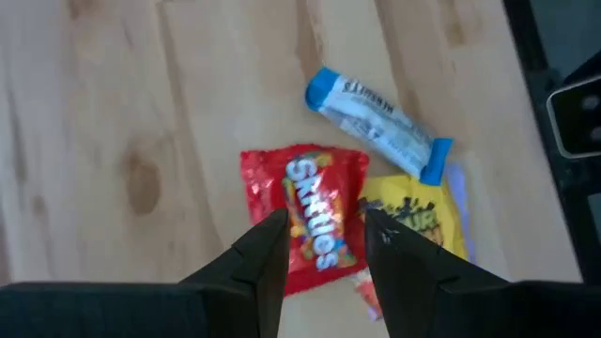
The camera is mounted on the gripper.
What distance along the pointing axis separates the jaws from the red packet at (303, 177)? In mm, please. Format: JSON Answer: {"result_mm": 53}
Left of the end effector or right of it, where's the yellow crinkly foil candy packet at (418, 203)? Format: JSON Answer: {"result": "right"}
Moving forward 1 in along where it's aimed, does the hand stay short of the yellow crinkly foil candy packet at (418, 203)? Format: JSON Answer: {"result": true}
